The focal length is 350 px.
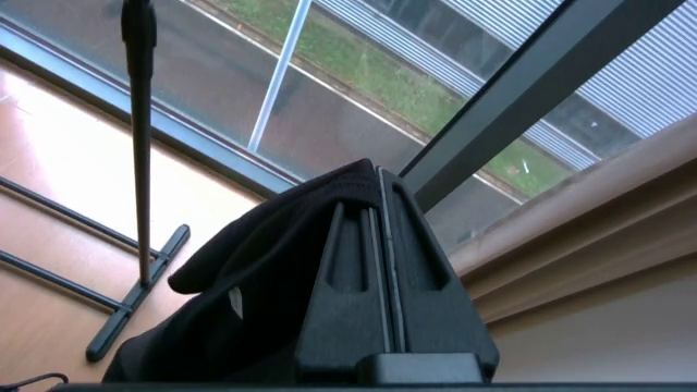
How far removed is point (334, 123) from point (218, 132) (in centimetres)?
46.1

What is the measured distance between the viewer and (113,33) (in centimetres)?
112.4

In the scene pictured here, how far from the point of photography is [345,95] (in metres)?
1.063

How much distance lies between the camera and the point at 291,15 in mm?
919

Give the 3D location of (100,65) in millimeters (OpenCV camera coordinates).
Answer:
(-862, -452, 1236)

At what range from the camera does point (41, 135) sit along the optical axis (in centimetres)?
112.2

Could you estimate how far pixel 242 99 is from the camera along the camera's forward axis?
3.837 feet

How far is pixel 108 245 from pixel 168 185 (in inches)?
10.71

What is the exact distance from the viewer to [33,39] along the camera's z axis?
1.206 meters

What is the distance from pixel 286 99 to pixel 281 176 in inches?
13.51

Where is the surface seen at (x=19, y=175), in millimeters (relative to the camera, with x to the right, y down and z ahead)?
(-959, -55, 1031)

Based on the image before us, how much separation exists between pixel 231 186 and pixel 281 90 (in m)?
0.438

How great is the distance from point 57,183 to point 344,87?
3.011ft

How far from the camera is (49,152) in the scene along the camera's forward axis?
1106mm

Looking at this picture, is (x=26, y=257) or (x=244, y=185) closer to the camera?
(x=26, y=257)

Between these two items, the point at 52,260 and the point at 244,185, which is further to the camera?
the point at 244,185

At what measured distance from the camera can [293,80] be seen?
42.07 inches

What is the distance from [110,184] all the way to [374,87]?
89.5 centimetres

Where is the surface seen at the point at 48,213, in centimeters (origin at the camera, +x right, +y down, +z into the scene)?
(-86.2, 5.5, 101.7)

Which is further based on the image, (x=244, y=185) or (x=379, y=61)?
(x=244, y=185)

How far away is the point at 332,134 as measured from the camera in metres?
1.182
